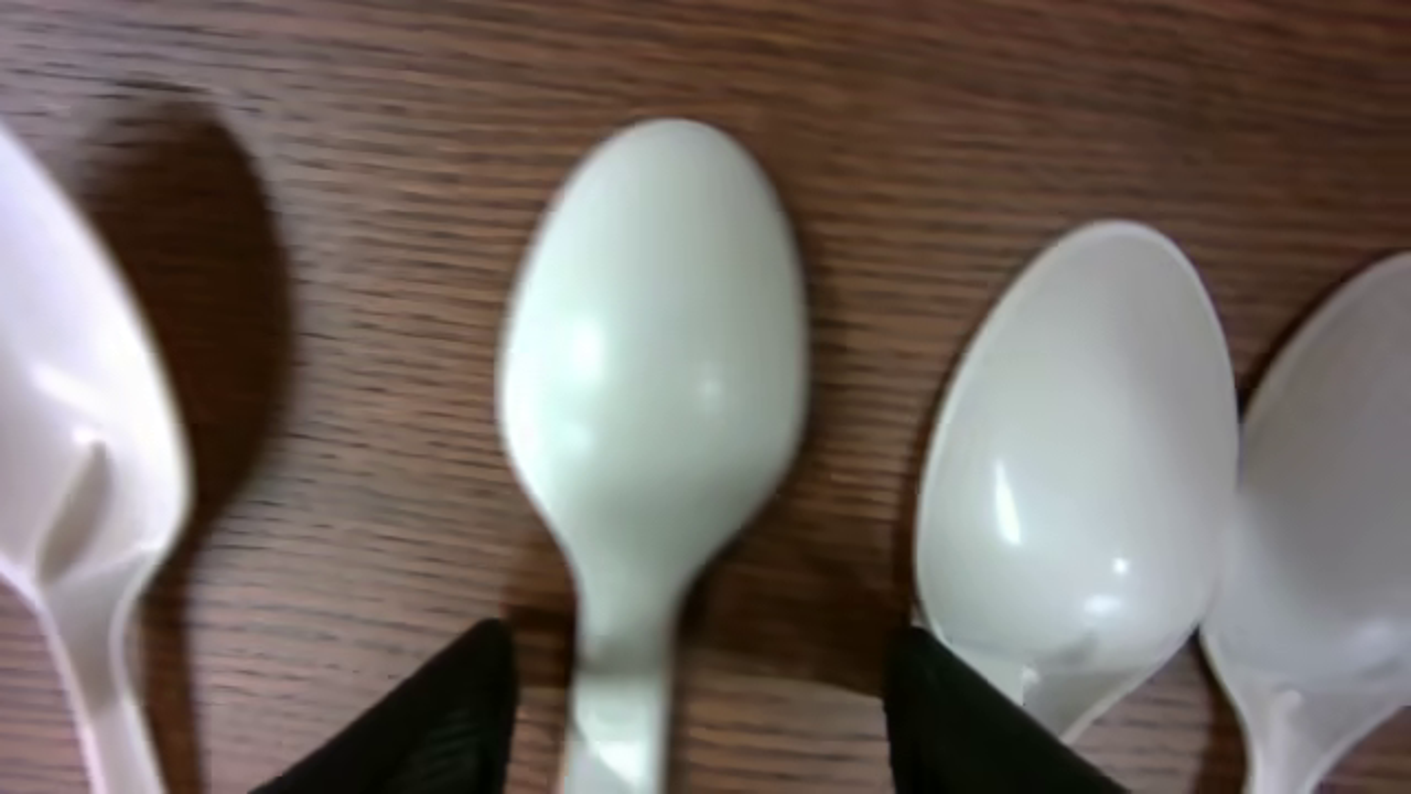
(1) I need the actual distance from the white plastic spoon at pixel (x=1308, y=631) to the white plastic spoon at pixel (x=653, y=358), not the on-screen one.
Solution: ~91 mm
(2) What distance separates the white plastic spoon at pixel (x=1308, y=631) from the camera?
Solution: ~91 mm
